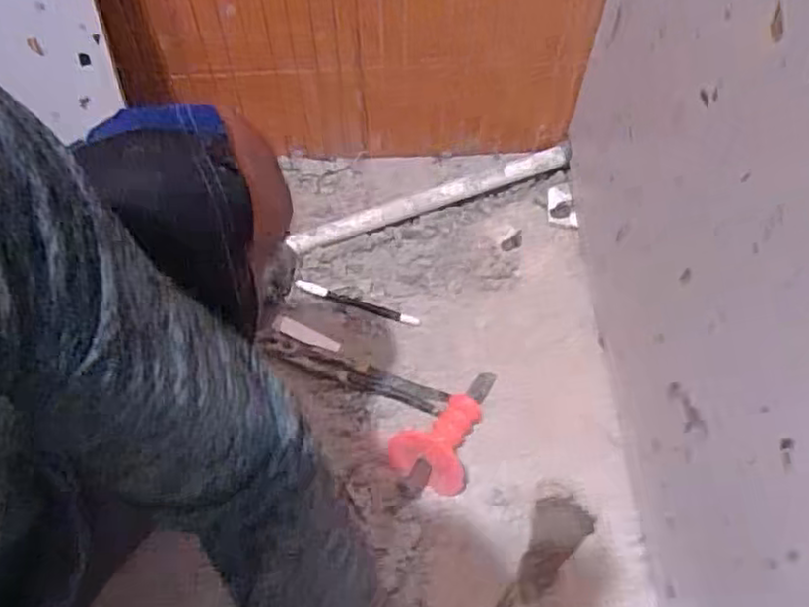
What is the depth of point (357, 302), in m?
0.802
